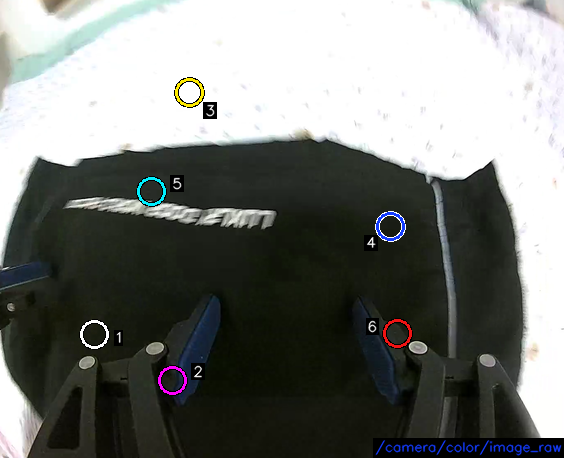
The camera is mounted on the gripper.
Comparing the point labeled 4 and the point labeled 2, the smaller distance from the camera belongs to the point labeled 2.
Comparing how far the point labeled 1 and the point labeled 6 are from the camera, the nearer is the point labeled 6.
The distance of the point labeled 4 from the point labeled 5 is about 159 mm.
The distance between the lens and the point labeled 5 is 160 mm.
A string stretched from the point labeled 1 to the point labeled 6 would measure 167 mm.
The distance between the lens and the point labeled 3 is 315 mm.
